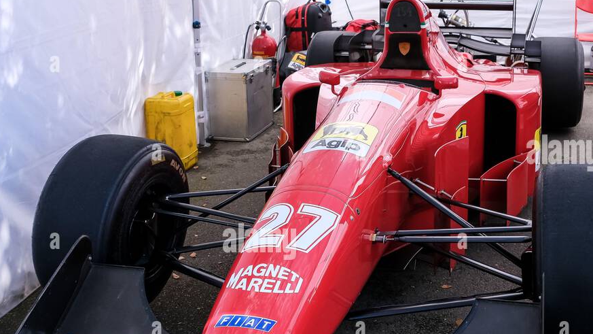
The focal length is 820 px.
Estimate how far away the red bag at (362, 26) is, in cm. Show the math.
Endpoints: (342, 28), (378, 23)
True size: about 35.7 cm
Size in the image = sqrt((378 - 342)^2 + (28 - 23)^2) = 36 px
Distance = focal length * true size / size in the image = 820 * 35.7 / 36 = 813.2 cm
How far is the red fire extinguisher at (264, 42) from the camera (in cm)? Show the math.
Endpoints: (264, 22), (264, 59)
True size: about 38.3 cm
Size in the image = 59 - 22 = 37 px
Distance = focal length * true size / size in the image = 820 * 38.3 / 37 = 848.8 cm
